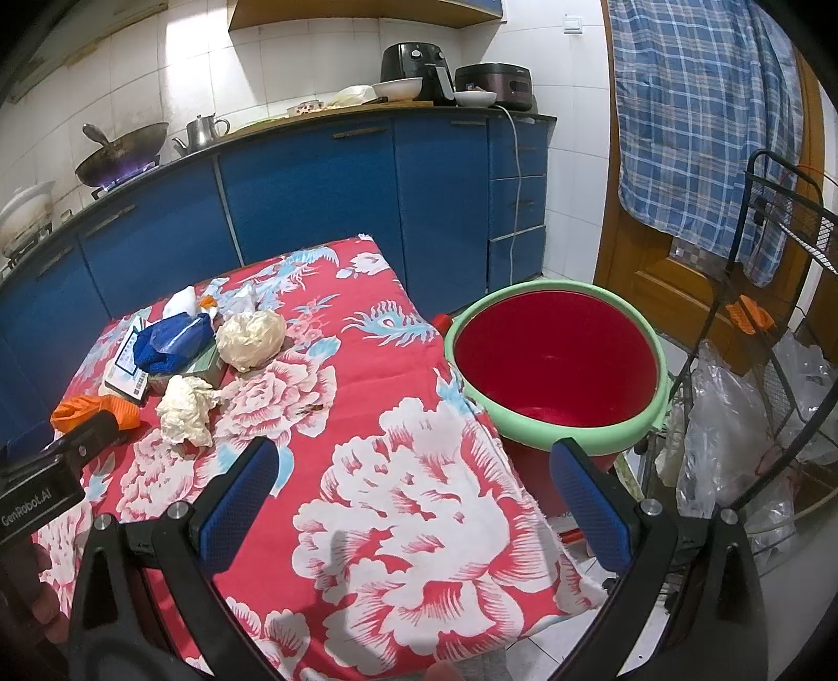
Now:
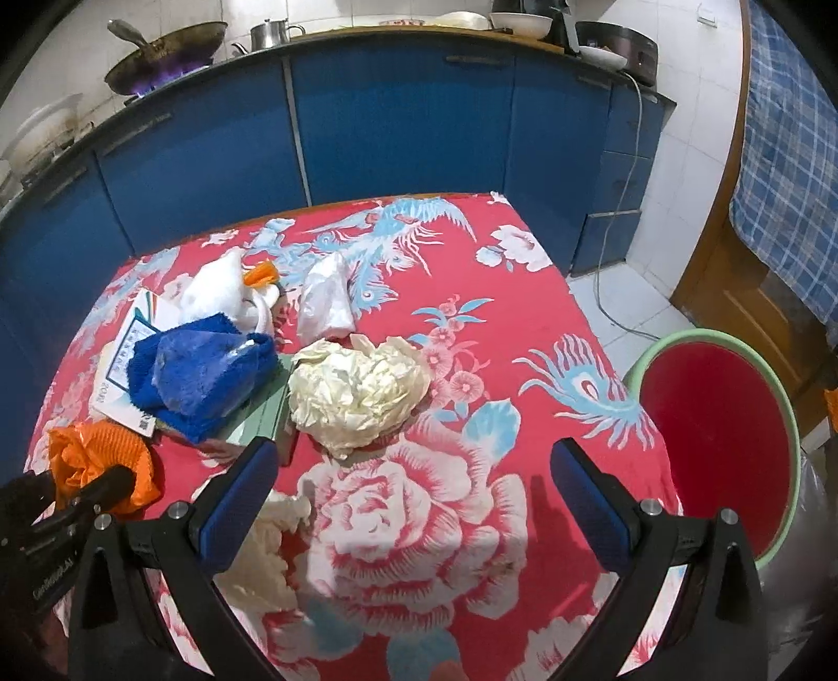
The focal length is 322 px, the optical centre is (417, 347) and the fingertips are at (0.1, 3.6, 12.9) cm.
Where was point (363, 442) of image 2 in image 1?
[251, 358]
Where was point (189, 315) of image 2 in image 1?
[168, 316]
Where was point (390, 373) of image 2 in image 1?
[261, 321]
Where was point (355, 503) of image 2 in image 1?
[249, 394]
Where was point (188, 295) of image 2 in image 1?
[167, 309]
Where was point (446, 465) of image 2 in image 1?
[296, 369]
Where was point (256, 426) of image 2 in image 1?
[201, 363]
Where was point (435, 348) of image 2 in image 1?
[300, 323]
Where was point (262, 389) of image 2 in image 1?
[205, 347]
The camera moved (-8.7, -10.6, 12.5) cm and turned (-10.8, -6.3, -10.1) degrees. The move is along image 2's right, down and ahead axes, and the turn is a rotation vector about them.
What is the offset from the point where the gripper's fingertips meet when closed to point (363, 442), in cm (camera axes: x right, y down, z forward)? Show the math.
Same point in image 1: (251, 358)
Lens distortion: small
With the camera's turn undone = (251, 358) rotated by (10.8, 6.3, 10.1) degrees = (297, 273)
Disparity in y = 273 - 442 = -169 px
Pixels from centre = 273 - 347 = -74 px
Depth = (focal length × move down - pixels from centre × move ahead) / disparity = (322 × (-10.6) - (-74) × 12.5) / (-169) = (-3413.2 - (-925)) / (-169) = -2488.2 / (-169) = 14.7 cm
Right of the camera ≈ -2.5 cm
Down from the camera ≈ 4.5 cm
From the fingertips = (right, down, depth) - fingertips = (-2.5, 4.5, 14.7) - (0.1, 3.6, 12.9) = (-2.6, 0.9, 1.8) cm
If I closed now, would that point be between the fingertips? maybe
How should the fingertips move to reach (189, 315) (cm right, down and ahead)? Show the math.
Same point in image 1: (168, 316)
Lens distortion: too large to triangulate
Depth ≈ 14.4 cm
Right of the camera ≈ -12.5 cm
Down from the camera ≈ -1.7 cm
From the fingertips = (right, down, depth) - fingertips = (-12.5, -1.7, 14.4) - (0.1, 3.6, 12.9) = (-12.6, -5.3, 1.5) cm
If I closed now, would that point be between the fingertips? no
